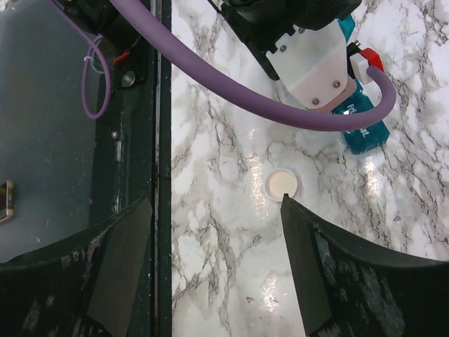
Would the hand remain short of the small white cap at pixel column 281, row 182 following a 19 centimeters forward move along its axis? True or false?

false

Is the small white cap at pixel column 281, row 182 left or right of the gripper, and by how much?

right: 7.4 centimeters

